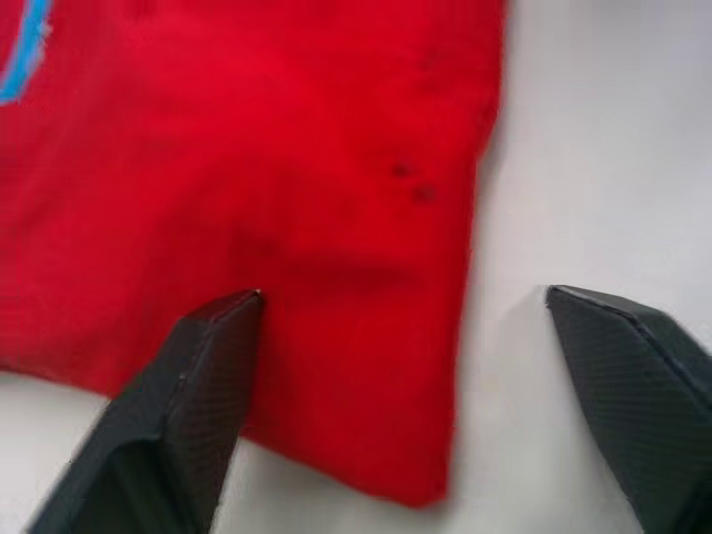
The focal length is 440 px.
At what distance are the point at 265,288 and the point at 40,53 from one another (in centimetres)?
12.8

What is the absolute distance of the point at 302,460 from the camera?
0.09 m

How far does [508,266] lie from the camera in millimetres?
104

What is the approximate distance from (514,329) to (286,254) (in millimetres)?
55

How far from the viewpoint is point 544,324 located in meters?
0.10

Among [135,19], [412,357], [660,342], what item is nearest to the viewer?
[660,342]

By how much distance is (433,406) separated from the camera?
8.7 centimetres

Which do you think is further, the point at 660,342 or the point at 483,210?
the point at 483,210

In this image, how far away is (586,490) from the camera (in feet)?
0.28

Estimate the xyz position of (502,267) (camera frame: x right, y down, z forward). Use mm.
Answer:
(35, 0, 104)

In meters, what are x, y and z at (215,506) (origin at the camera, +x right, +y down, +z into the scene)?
(-0.023, 0.040, 0.072)

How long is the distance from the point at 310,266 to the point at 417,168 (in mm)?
34

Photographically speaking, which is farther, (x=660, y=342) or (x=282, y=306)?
(x=282, y=306)

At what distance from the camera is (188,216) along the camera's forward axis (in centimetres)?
10.2

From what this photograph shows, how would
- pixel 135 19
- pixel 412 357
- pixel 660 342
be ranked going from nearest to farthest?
pixel 660 342, pixel 412 357, pixel 135 19

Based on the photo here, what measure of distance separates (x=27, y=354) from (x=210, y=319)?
58 mm

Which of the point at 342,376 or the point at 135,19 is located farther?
the point at 135,19

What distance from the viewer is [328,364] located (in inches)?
3.65

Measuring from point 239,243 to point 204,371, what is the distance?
0.04m

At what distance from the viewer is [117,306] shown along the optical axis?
0.10 m

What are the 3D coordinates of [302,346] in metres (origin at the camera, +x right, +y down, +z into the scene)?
(-0.012, 0.017, 0.095)

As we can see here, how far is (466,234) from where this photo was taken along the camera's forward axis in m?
0.10

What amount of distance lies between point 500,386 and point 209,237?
2.91 inches
